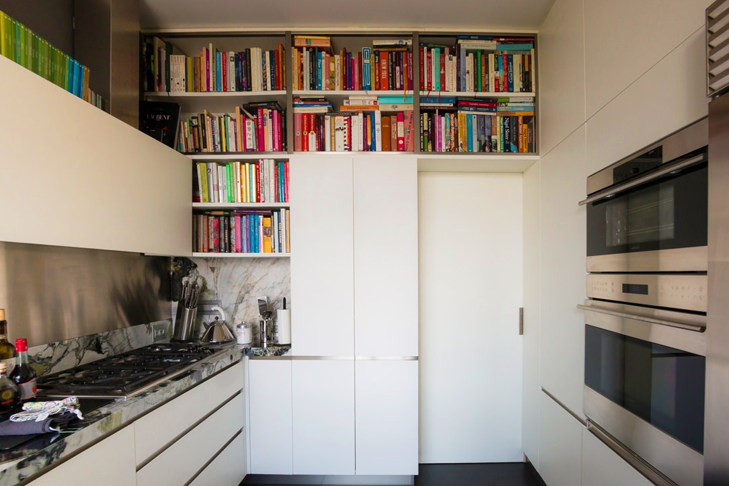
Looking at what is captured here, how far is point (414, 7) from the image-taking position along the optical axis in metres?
2.35

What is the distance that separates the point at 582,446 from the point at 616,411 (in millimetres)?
451

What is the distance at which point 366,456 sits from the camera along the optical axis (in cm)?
246

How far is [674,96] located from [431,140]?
143cm

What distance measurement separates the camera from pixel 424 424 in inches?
112

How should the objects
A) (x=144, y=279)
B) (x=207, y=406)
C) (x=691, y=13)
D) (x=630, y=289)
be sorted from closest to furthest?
(x=691, y=13) < (x=630, y=289) < (x=207, y=406) < (x=144, y=279)

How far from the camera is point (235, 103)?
2713 millimetres

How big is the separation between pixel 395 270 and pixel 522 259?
1031 mm

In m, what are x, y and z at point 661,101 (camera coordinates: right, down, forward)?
(1.00, -0.48, 1.31)

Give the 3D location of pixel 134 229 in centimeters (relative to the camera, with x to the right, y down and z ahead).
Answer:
(-117, -7, 198)

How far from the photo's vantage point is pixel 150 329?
8.32ft

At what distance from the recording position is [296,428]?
2.47 m

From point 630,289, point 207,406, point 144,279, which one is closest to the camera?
point 630,289

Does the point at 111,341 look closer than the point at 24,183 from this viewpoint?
No

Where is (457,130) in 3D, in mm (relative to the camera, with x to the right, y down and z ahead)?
(612, -743, 2559)

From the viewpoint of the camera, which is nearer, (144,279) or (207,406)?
(207,406)

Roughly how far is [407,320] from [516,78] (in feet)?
5.68

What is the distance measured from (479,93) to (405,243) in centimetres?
109

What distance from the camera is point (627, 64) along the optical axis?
1.50m

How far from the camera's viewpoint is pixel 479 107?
2.56 metres

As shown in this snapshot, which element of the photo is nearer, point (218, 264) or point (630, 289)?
point (630, 289)

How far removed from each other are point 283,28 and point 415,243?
165cm

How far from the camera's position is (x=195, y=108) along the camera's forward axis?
9.16 ft
